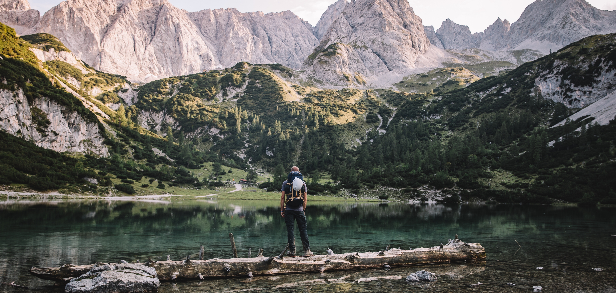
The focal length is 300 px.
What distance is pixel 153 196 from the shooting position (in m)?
79.6

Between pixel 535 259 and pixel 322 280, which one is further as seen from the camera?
pixel 535 259

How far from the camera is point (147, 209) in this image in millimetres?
49250

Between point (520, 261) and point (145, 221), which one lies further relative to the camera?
point (145, 221)

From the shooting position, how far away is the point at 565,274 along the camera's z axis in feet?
46.1

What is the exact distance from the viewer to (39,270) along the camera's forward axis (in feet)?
36.4

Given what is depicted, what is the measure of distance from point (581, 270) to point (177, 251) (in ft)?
74.8

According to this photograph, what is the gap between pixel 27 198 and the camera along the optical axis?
54.1 metres

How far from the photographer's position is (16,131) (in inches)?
3004

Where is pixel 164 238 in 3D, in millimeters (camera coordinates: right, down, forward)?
(-11981, 7674, 24828)

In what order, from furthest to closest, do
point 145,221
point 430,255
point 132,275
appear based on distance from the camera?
point 145,221, point 430,255, point 132,275

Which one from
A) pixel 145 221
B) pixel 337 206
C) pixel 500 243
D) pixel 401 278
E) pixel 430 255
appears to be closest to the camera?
pixel 401 278

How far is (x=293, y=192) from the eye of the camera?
1438 cm

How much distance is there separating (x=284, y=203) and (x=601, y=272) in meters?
15.7

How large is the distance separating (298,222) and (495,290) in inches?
335

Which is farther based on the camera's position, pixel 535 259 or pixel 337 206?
pixel 337 206

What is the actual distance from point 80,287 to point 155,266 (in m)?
2.65

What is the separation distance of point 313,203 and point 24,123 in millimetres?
80210

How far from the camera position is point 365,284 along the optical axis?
12.3m

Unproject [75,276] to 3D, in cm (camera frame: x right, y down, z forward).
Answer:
(-889, 495, 1138)

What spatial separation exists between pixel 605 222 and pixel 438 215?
66.8ft

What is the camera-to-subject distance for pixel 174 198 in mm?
79375

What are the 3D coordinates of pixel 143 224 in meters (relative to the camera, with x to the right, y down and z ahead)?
(-18.03, 8.53, 32.59)
